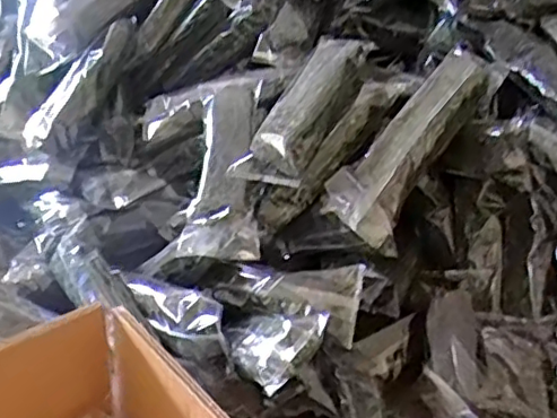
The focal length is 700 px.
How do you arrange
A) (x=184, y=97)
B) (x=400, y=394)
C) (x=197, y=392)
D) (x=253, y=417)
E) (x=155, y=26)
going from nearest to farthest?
(x=197, y=392) < (x=253, y=417) < (x=400, y=394) < (x=184, y=97) < (x=155, y=26)

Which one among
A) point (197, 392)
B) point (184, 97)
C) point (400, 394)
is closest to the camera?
point (197, 392)

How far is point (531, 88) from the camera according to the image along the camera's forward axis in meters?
0.957

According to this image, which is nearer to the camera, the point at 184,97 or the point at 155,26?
the point at 184,97

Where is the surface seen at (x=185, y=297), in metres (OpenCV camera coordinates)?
(-0.114, 0.109, 0.860)

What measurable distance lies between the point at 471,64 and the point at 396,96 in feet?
0.368

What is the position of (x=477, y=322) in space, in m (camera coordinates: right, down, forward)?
(0.259, 0.148, 0.922)

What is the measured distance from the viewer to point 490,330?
0.905m

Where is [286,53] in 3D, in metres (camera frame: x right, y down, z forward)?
(0.012, -0.248, 1.117)

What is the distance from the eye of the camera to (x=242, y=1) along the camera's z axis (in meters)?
1.126

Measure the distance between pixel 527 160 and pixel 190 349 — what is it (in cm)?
49.2

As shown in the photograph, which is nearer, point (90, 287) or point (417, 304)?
point (90, 287)

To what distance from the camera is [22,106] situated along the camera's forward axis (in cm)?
119.1

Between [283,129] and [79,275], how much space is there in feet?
1.094

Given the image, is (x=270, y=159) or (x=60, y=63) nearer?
(x=270, y=159)

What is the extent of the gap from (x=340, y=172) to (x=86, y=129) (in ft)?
1.556

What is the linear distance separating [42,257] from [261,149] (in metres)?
0.369

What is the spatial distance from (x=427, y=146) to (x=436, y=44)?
0.695 feet

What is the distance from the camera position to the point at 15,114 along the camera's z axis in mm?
1191

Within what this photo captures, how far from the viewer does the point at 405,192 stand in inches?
35.89

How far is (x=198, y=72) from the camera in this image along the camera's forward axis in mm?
1258

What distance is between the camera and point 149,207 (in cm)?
106.4

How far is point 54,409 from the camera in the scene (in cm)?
50.2
